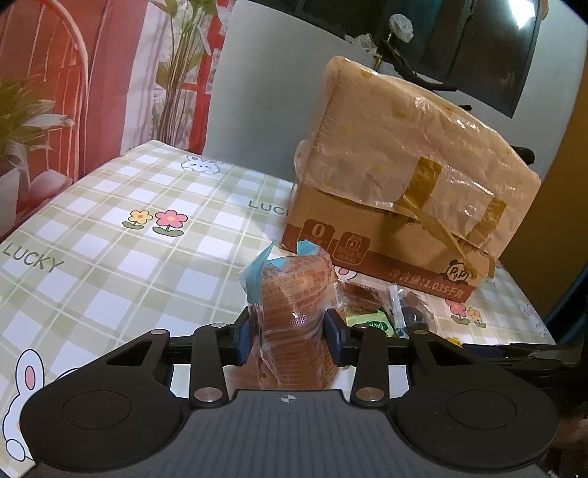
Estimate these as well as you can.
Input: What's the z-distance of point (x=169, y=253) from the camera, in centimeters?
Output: ~26.6 cm
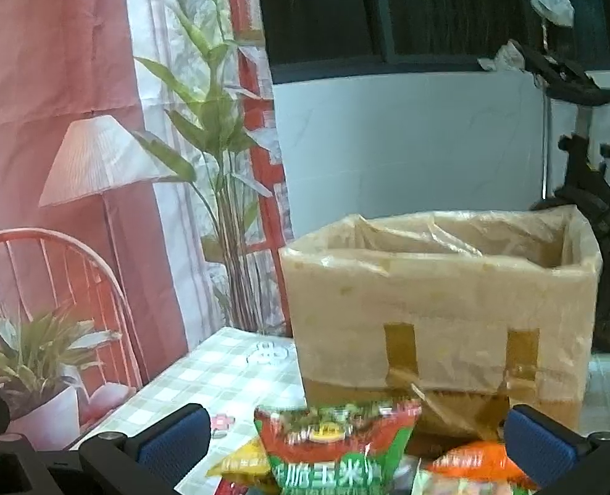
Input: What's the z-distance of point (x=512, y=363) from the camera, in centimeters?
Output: ~35.3 cm
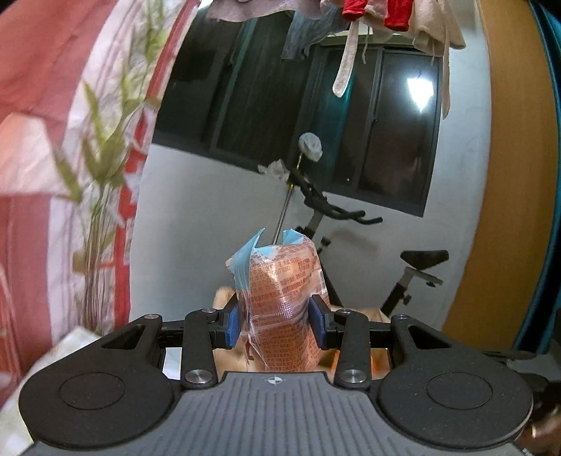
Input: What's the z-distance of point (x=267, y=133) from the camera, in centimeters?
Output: ~167.7 cm
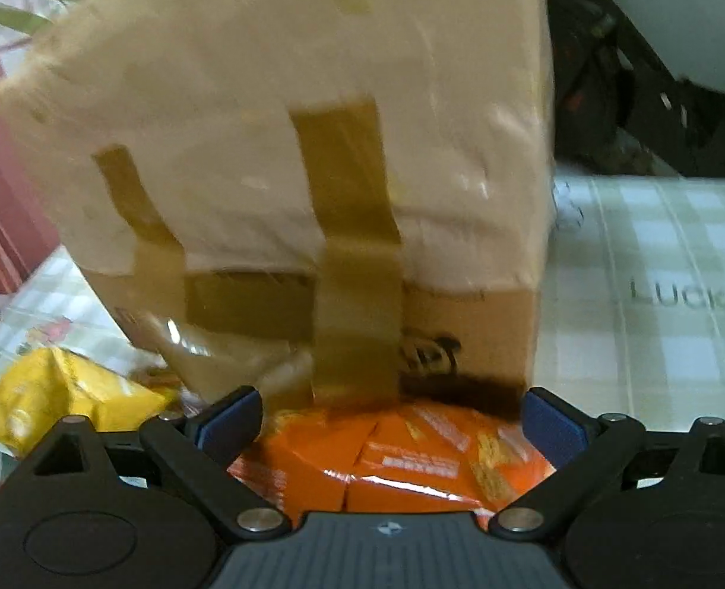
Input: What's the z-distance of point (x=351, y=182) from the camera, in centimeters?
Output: ~13.5 cm
